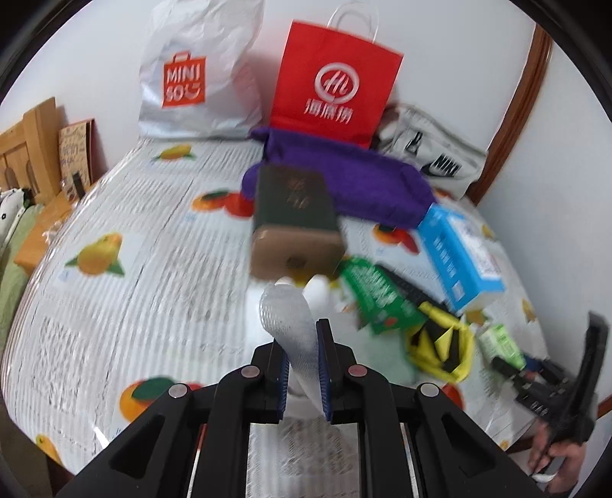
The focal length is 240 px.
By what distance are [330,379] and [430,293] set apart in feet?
0.857

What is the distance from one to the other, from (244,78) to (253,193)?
24.0 centimetres

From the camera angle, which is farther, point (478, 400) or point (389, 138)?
point (389, 138)

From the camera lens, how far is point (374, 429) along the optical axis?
0.050 metres

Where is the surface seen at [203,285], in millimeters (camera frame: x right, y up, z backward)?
(-92, -18, -206)

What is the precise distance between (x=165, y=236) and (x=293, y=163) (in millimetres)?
251

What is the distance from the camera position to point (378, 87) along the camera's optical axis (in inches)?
13.86

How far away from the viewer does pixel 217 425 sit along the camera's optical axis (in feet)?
0.166

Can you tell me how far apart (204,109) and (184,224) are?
23.4 centimetres

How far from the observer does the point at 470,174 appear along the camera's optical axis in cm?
48.2

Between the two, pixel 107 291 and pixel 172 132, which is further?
pixel 172 132

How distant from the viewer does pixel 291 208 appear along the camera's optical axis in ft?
0.681

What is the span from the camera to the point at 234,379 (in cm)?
7.1

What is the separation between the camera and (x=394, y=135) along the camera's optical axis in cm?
45.5

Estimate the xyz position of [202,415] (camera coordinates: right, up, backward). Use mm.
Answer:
(-34, -50, -63)

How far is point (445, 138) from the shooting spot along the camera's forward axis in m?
0.430

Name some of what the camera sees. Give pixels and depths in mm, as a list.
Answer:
- white glove (291, 321): 109 mm
- dark green box (295, 215): 203 mm

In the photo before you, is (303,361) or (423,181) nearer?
(303,361)
